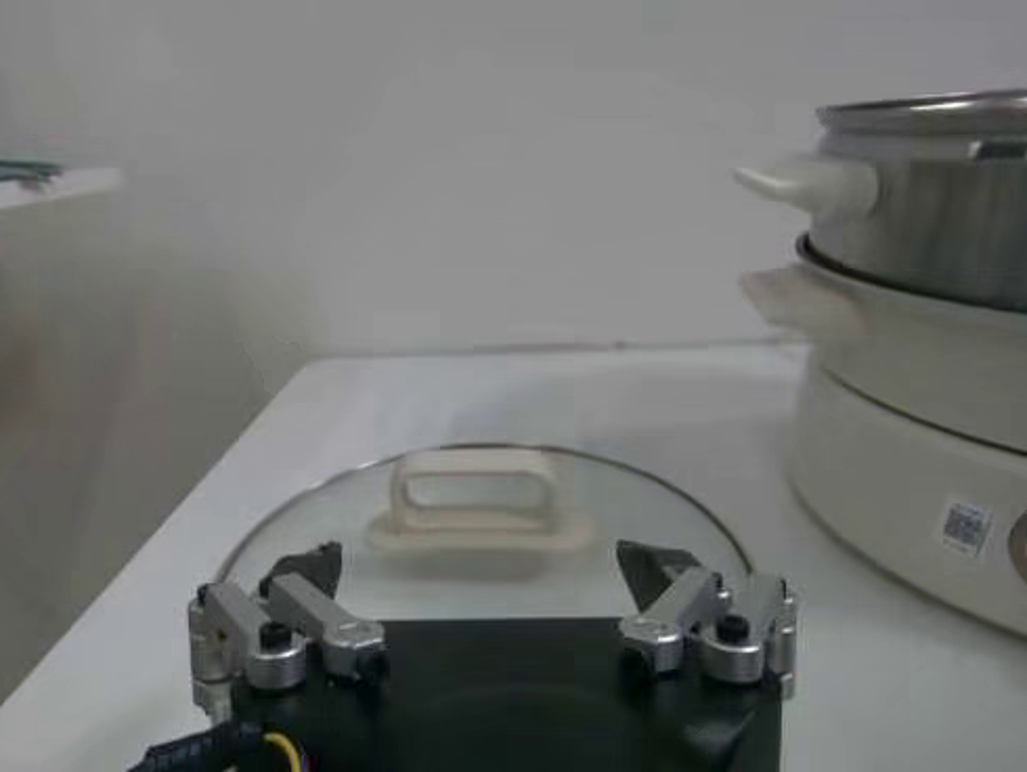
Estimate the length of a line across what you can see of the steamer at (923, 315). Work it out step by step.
Physical size ≈ 21.4 cm
Edges: (923, 99), (923, 592)
Size in pixels = 592 - 99 = 493 px
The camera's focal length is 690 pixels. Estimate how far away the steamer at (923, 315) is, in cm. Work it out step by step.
Depth = focal length × physical size / size in pixels = 690 × 21.4 / 493 = 30.0 cm
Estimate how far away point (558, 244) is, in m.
0.66
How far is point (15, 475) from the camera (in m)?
0.81
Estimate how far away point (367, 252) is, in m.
0.68
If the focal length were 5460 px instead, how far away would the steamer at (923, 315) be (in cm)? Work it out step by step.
Depth = focal length × physical size / size in pixels = 5460 × 21.4 / 493 = 237.0 cm
